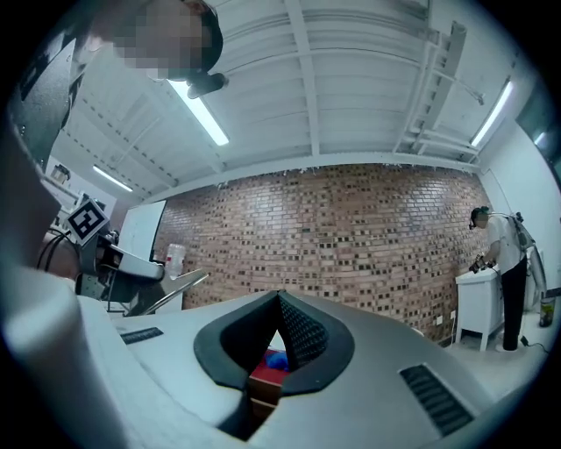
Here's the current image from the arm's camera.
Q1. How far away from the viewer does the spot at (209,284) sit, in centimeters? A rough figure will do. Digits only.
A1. 190

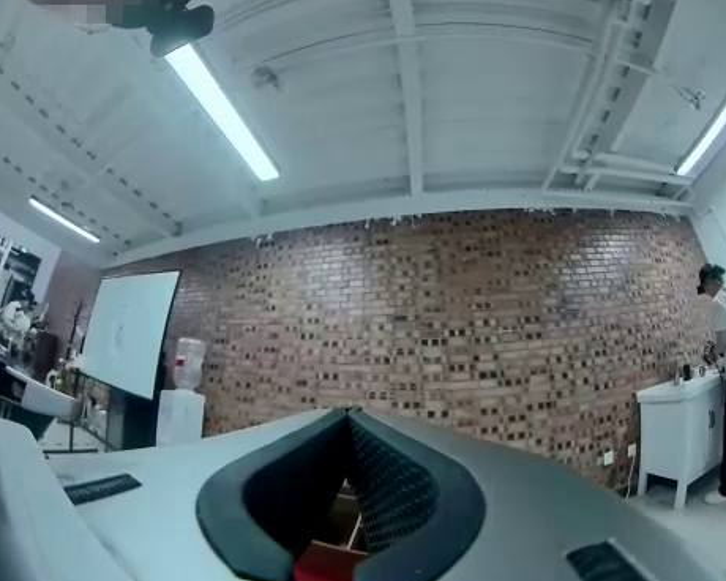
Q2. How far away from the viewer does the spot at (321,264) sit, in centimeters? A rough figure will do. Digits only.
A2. 261

